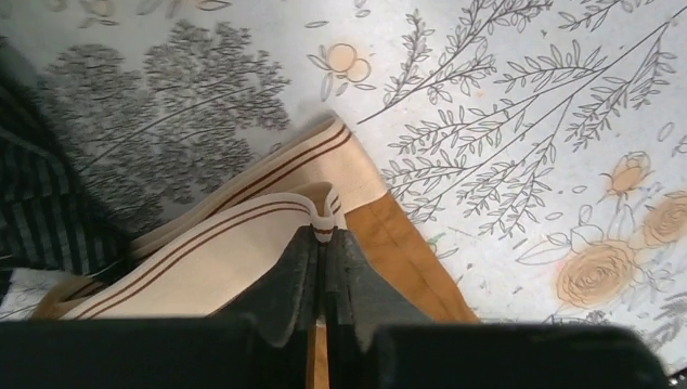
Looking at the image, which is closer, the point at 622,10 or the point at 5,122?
the point at 5,122

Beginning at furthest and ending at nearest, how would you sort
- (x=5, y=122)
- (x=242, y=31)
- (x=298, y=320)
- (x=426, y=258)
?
(x=426, y=258), (x=242, y=31), (x=5, y=122), (x=298, y=320)

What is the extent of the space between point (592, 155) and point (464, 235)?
61 mm

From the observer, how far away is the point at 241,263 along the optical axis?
0.547 ft

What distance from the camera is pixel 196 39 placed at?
0.490 ft

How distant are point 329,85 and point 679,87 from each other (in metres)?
0.14

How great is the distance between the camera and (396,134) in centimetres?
17.6

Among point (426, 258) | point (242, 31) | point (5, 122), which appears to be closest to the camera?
point (5, 122)

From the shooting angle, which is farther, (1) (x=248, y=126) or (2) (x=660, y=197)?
(2) (x=660, y=197)

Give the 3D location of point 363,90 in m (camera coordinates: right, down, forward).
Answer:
(0.007, -0.037, 0.165)

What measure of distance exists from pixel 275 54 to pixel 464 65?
0.07 m

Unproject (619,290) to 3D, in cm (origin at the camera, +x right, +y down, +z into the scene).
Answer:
(13.8, 4.8, 23.5)

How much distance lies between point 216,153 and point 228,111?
17 mm

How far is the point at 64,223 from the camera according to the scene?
153 millimetres

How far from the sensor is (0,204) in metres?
0.14

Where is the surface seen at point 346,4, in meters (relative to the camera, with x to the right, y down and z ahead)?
(0.001, -0.062, 0.150)

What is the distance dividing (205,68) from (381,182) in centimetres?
7.8

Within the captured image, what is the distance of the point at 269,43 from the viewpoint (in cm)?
15.3

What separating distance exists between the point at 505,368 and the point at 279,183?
14.6 centimetres

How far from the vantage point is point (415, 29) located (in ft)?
0.51

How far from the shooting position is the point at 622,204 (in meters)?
0.21

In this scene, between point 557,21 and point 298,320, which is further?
point 557,21

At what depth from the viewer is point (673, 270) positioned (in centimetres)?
23.2
